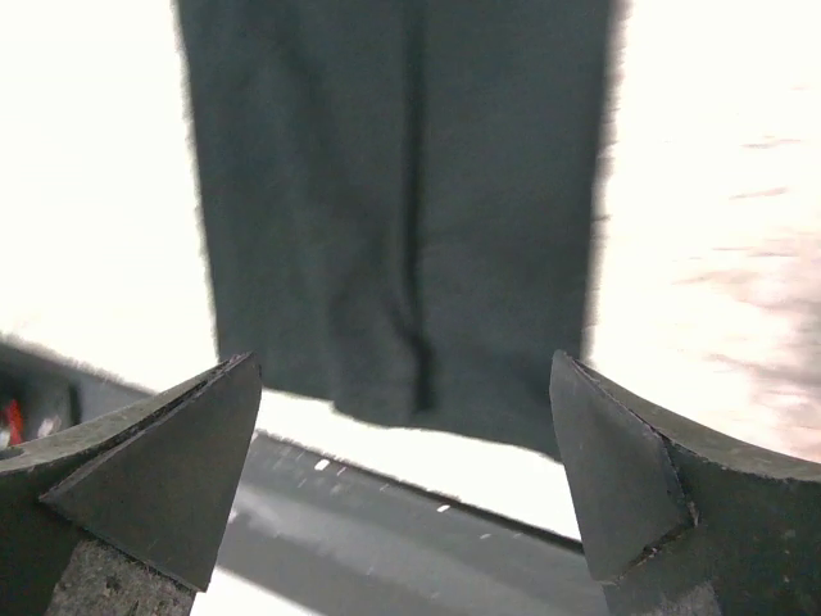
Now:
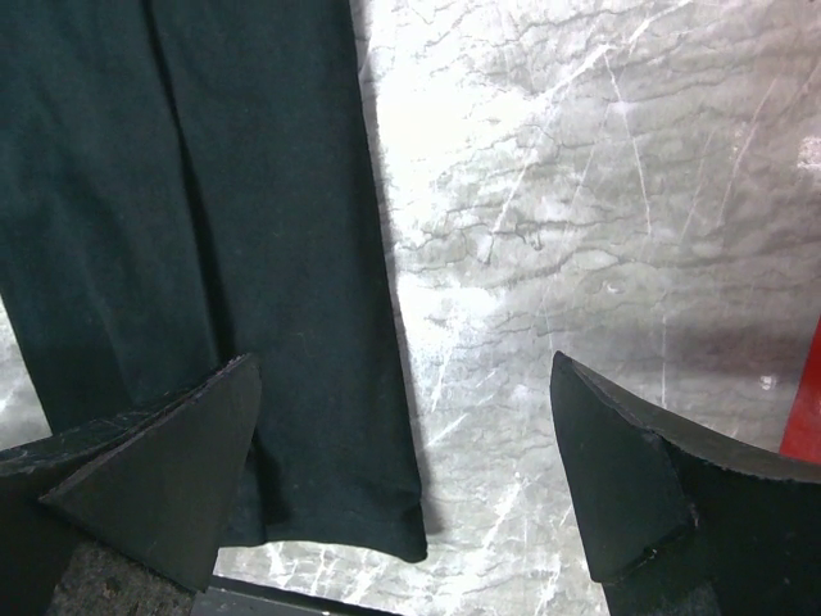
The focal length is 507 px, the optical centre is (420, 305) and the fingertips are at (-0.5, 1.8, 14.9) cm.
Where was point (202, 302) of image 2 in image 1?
[400, 177]
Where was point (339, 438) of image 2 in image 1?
[509, 332]
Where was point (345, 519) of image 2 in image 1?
[494, 414]
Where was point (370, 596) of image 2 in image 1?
[493, 497]
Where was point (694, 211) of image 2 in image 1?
out of view
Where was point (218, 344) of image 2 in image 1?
[406, 222]
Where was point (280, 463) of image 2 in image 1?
[439, 354]
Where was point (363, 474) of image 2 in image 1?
[528, 370]
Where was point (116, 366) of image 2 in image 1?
[292, 231]
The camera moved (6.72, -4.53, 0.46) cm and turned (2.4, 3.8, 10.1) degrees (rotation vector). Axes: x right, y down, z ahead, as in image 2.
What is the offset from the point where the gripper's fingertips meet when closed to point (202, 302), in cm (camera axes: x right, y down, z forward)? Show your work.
Match in image 1: (400, 177)
Lens distortion: small
Without the rotation = (400, 177) rotated by (-2.4, -3.8, -10.1) degrees = (346, 207)
Disparity in x = 346 − 202 = 144 px
Pixels from centre = 346 − 420 = -74 px
Depth = (focal length × move right − pixels from centre × move ahead) / disparity = (507 × 6.72 − (-74) × 0.46) / 144 = (3407.04 − (-34.04)) / 144 = 3441.08 / 144 = 23.9 cm
Right of the camera = (x − centre x) × depth / focal length = (202 − 420) × 23.9 / 507 = -10.3 cm
Down from the camera = (y − centre y) × depth / focal length = (302 − 305) × 23.9 / 507 = -0.1 cm
Offset = (right, down, depth) − fingertips = (-10.3, -0.1, 23.9) − (-0.5, 1.8, 14.9) = (-9.8, -1.9, 9.0) cm
Between the fingers? no
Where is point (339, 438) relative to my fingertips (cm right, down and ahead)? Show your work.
Match in image 1: (509, 332)
Lens distortion: small
Without the rotation = (509, 332) rotated by (-2.4, -3.8, -10.1) degrees = (480, 340)
Disparity in x = 480 − 339 = 141 px
Pixels from centre = 480 − 420 = 60 px
Depth = (focal length × move right − pixels from centre × move ahead) / disparity = (507 × 6.72 − 60 × 0.46) / 141 = (3407.04 − 27.6) / 141 = 3379.44 / 141 = 24.0 cm
Right of the camera = (x − centre x) × depth / focal length = (339 − 420) × 24.0 / 507 = -3.8 cm
Down from the camera = (y − centre y) × depth / focal length = (438 − 305) × 24.0 / 507 = 6.3 cm
Offset = (right, down, depth) − fingertips = (-3.8, 6.3, 24.0) − (-0.5, 1.8, 14.9) = (-3.3, 4.5, 9.1) cm
Between the fingers? no
